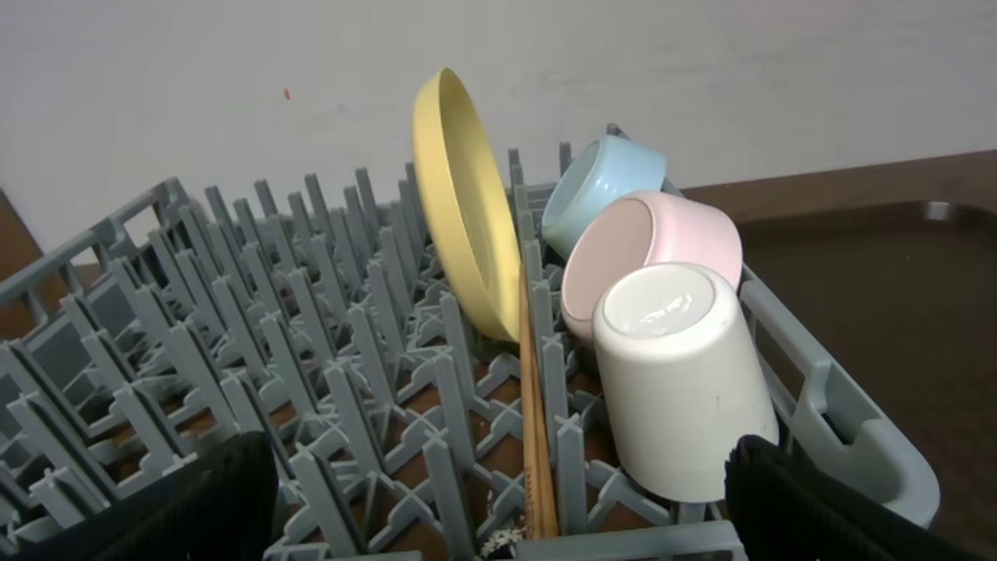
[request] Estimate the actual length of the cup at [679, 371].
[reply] 103 millimetres
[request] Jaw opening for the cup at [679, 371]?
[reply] 62 millimetres
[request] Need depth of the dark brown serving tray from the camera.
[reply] 417 millimetres
